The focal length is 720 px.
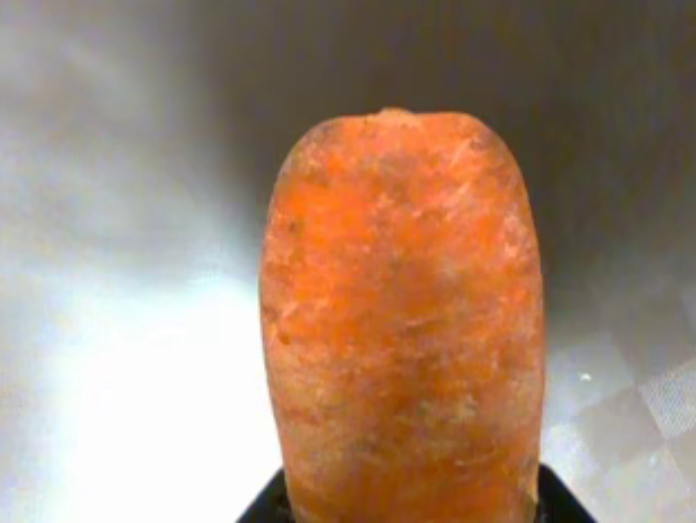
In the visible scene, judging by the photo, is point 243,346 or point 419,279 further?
point 243,346

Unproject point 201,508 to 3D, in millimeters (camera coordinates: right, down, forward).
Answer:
(-25, 43, 130)

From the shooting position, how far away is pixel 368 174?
0.222 feet

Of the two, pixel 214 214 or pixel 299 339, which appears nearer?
pixel 299 339

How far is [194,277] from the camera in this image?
0.116 meters

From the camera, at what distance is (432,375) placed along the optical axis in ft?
0.222

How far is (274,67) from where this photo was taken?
0.345 ft

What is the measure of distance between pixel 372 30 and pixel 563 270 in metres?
0.047

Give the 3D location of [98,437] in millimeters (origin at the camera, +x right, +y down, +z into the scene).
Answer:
(-42, 30, 127)

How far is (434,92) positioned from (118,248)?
0.179 feet

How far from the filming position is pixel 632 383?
11.7 centimetres

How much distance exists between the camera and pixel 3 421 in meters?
0.127

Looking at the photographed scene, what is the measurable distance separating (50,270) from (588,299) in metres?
0.085

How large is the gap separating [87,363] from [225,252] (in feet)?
0.101

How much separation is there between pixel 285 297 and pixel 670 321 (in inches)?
2.83

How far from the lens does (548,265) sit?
0.365 ft

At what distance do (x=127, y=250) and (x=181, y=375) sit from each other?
2.2 cm

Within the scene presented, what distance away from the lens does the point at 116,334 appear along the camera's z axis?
0.395ft

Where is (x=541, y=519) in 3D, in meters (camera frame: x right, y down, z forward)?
(0.020, 0.026, 0.072)

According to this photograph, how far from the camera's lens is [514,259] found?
0.226 ft

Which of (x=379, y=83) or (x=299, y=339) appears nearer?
(x=299, y=339)
